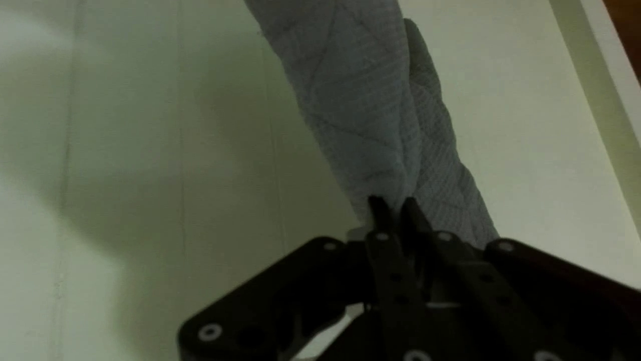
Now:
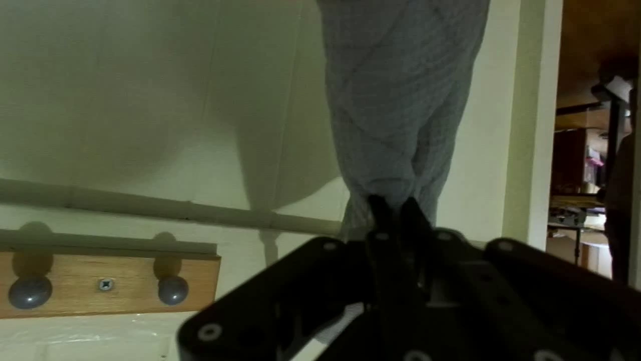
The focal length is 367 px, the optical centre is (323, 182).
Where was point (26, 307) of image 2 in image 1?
out of view
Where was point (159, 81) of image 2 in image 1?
[240, 246]
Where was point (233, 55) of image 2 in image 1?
[298, 195]
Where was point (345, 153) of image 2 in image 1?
moved
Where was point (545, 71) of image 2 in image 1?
[620, 77]
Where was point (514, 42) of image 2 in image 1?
[569, 62]
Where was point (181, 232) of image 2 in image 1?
out of view
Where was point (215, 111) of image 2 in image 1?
hidden
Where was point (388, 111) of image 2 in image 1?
moved
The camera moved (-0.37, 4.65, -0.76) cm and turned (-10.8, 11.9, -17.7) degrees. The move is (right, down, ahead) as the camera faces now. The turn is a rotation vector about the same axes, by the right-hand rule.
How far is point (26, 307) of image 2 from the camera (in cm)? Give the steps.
Same point in image 1: out of view, so can't triangulate
Estimated depth ≈ 22.0 cm
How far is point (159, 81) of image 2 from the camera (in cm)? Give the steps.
Same point in image 1: (240, 246)
Lens distortion: small
Without the rotation = (240, 246) rotated by (10.8, -11.9, 17.7) degrees = (151, 137)
Shift in y = 137 - 81 = 56 px
Pixels from centre = 137 - 182 = -45 px
Depth = (focal length * move down - pixels from centre * move ahead) / shift = (367 * 4.65 - (-45) * (-0.76)) / 56 = (1706.55 - 34.2) / 56 = 1672.35 / 56 = 29.9 cm
